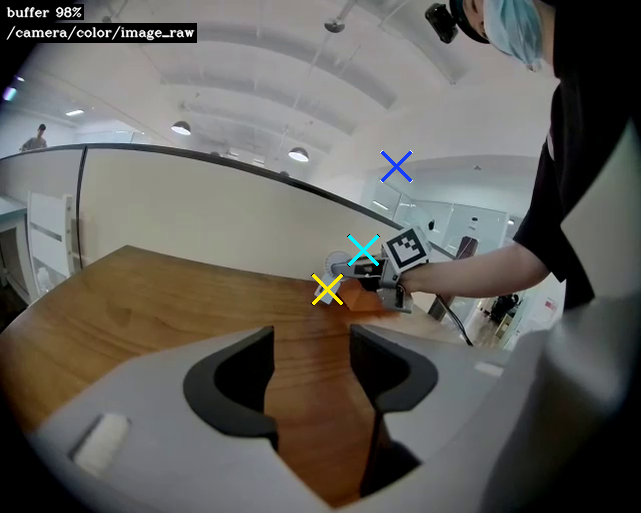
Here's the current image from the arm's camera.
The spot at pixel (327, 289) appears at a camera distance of 36 centimetres.
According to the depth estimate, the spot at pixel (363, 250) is 51 centimetres from the camera.
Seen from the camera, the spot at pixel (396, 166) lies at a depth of 228 centimetres.
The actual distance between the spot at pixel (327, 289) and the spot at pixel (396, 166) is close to 287 centimetres.
